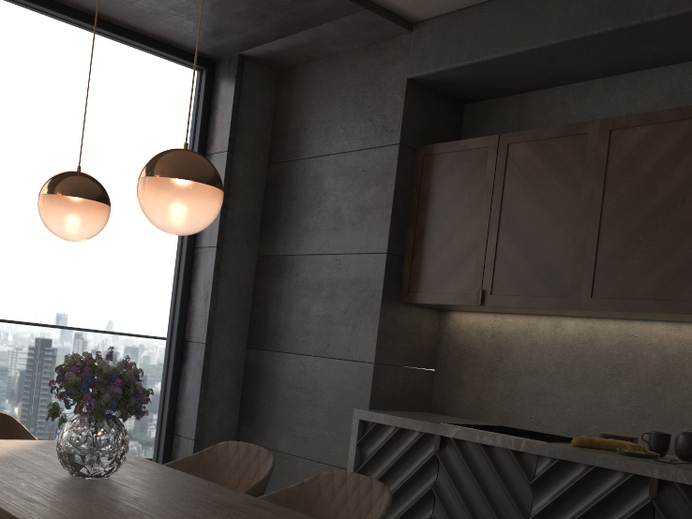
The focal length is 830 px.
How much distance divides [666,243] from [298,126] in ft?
8.33

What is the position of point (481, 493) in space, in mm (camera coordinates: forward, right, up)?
(3640, 612, -1051)

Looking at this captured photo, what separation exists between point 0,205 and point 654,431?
3547 millimetres

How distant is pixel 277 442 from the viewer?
4945 millimetres

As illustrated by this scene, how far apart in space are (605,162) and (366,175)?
56.0 inches

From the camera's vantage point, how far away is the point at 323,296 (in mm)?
4841

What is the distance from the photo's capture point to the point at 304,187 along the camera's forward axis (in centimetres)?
514

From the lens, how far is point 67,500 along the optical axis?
6.94ft

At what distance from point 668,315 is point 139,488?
7.51 ft

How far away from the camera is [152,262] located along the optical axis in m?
5.19

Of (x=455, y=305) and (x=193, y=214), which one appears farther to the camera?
(x=455, y=305)

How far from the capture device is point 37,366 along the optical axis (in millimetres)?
4691

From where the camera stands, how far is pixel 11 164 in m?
4.64

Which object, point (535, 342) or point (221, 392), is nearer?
point (535, 342)

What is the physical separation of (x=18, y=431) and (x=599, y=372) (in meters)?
2.67

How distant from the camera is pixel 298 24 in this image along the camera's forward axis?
4.73 meters

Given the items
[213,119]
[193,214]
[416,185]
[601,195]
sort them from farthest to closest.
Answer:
[213,119] → [416,185] → [601,195] → [193,214]

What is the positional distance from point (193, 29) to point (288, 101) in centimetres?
74

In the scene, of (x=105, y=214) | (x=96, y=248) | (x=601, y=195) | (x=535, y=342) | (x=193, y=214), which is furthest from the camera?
(x=96, y=248)

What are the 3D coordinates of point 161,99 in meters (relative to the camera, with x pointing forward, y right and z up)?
(5.27, -1.14, 0.98)

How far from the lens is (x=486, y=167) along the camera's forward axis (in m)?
4.28

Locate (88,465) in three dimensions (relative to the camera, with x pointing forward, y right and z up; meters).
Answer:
(2.42, -0.77, -0.61)

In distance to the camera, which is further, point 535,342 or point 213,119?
point 213,119
